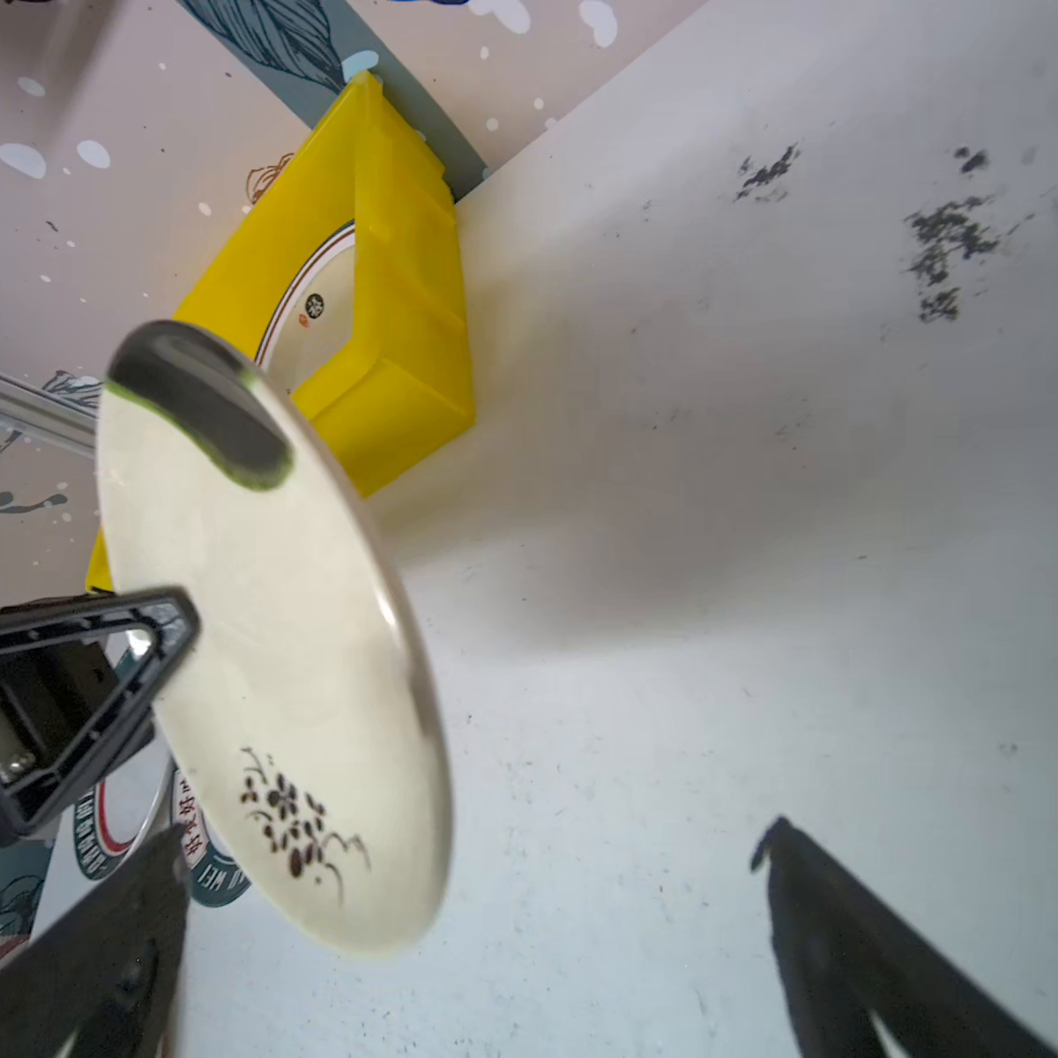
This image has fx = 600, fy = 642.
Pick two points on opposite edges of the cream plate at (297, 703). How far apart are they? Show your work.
True size ≈ 14.3 cm
Edges: (175, 322), (377, 953)
Size in pixels = sqrt((377 - 175)^2 + (953 - 322)^2) = 663 px
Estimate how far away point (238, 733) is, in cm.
18.4
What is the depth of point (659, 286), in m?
0.30
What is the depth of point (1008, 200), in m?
0.21
